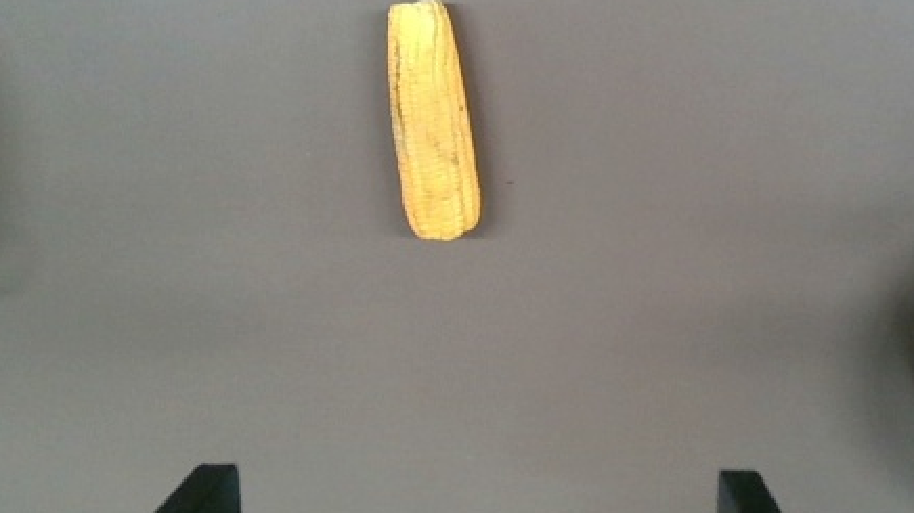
Input: Longest visible extent of the yellow corn cob?
Output: Looks like 153 millimetres.
Input: Can I get the width of the yellow corn cob?
Output: Something like 50 millimetres.
Input: What distance is the yellow corn cob from the camera at?
Output: I'd say 514 millimetres.
